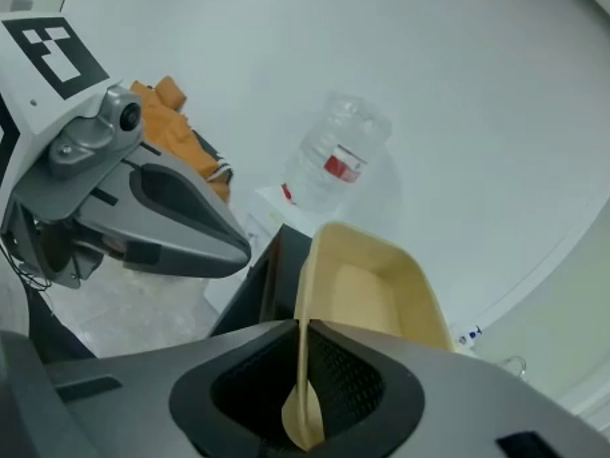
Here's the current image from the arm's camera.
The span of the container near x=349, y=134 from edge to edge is 24.7cm.
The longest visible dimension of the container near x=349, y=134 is 45.1cm.
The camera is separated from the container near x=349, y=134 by 63.2cm.
